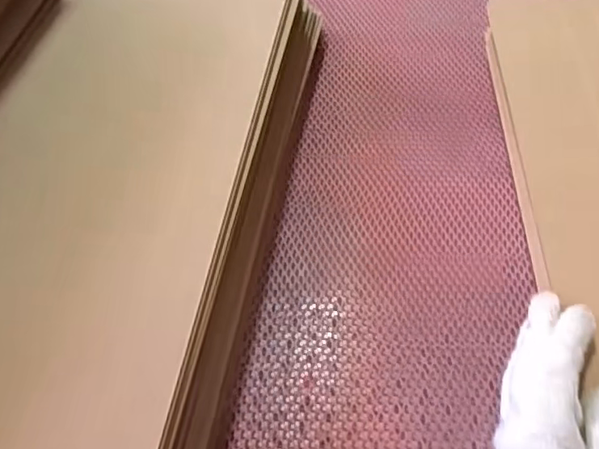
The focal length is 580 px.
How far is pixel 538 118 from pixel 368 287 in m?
0.198

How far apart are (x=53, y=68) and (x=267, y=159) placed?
0.176m

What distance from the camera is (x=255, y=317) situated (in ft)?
1.428

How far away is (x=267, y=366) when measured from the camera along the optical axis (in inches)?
16.45

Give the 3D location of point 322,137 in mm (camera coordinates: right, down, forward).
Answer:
(23, -79, 519)

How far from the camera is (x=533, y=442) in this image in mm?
305

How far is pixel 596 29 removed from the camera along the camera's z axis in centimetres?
48.3

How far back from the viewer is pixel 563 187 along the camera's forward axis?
0.419 m

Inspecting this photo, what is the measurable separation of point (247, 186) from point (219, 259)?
0.062 metres

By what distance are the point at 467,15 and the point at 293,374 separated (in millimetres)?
405

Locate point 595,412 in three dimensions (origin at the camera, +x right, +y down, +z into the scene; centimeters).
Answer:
(16.9, 10.7, 32.0)

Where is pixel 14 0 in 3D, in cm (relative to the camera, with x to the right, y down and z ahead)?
(-21.5, -17.4, 46.5)

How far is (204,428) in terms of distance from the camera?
366mm

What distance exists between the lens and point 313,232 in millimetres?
473

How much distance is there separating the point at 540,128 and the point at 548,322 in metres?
0.173

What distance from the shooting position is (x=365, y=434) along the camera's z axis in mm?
389

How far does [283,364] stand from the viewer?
41.8 centimetres
